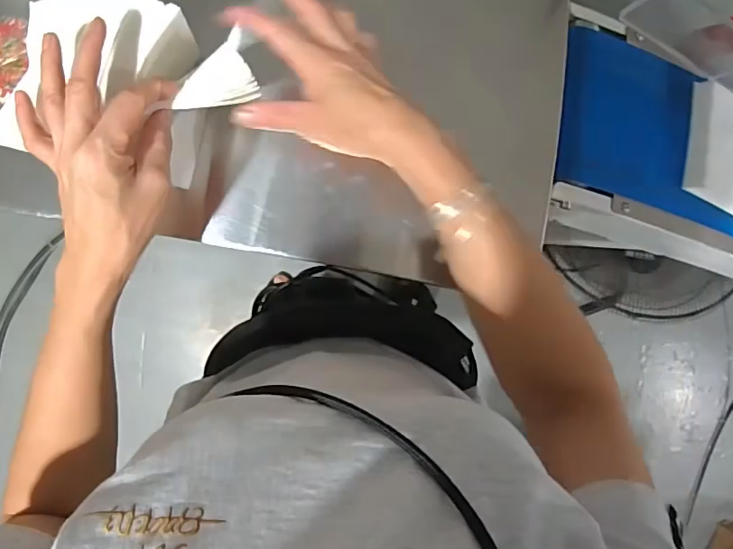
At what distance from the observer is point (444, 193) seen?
0.355m

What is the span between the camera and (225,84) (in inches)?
13.25

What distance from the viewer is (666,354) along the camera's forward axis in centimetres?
140.3

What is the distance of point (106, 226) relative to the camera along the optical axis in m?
0.295

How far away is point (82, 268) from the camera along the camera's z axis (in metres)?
0.301

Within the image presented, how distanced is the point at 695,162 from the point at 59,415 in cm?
59.4

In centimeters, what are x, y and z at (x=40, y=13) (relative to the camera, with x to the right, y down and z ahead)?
(-21.9, -19.0, 31.0)

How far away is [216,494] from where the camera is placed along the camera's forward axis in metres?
0.210

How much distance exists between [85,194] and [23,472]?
19.6 centimetres

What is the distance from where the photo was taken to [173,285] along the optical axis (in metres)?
1.319

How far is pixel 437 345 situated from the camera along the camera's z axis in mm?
465

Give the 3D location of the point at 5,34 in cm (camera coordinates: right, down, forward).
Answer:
(-26.6, -19.2, 33.1)

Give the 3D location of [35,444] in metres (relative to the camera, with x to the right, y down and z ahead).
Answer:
(-0.218, 0.112, 0.309)

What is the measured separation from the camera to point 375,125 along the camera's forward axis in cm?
35.1
